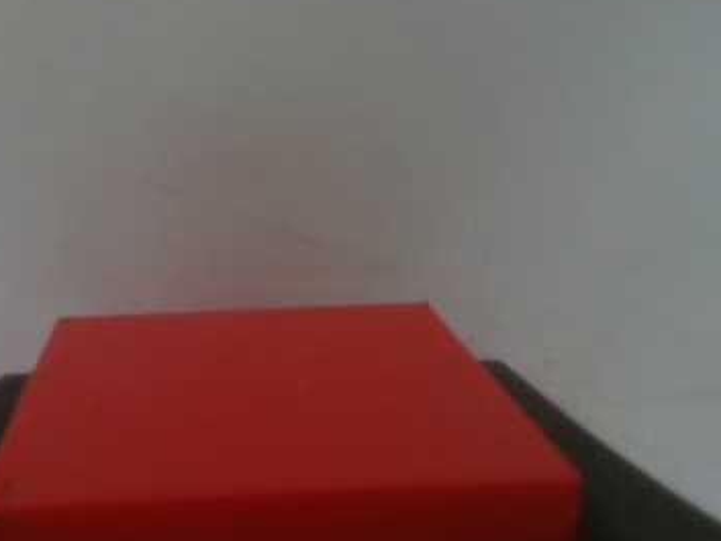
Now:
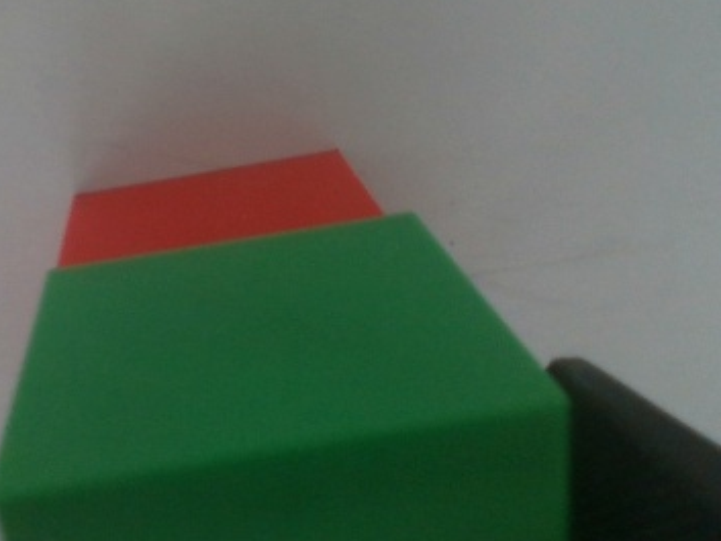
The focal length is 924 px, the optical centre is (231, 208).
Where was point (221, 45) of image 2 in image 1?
[316, 81]
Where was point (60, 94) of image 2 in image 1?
[123, 110]
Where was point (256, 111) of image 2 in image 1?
[343, 161]
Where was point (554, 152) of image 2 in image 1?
[660, 253]
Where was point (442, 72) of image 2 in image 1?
[553, 146]
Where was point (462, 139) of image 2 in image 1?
[564, 226]
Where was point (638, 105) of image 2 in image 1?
out of view
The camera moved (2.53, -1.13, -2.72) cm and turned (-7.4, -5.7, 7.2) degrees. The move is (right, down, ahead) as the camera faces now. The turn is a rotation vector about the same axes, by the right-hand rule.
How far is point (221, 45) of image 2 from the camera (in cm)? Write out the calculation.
Match in image 1: (316, 81)
Lens distortion: small
With the camera's turn undone = (316, 81) rotated by (7.4, 5.7, -7.2) degrees = (388, -62)
Disparity in x = 388 - 221 = 167 px
Pixels from centre = 388 - 231 = 157 px
Depth = (focal length * move right - pixels from centre * move ahead) / disparity = (924 * 2.53 - 157 * (-2.72)) / 167 = (2337.72 - (-427.04)) / 167 = 2764.76 / 167 = 16.6 cm
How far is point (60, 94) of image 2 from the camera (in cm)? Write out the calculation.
Match in image 1: (123, 110)
Lens distortion: small
With the camera's turn undone = (123, 110) rotated by (7.4, 5.7, -7.2) degrees = (195, -3)
Disparity in x = 195 - 60 = 135 px
Pixels from centre = 195 - 231 = -36 px
Depth = (focal length * move right - pixels from centre * move ahead) / disparity = (924 * 2.53 - (-36) * (-2.72)) / 135 = (2337.72 - 97.92) / 135 = 2239.8 / 135 = 16.6 cm
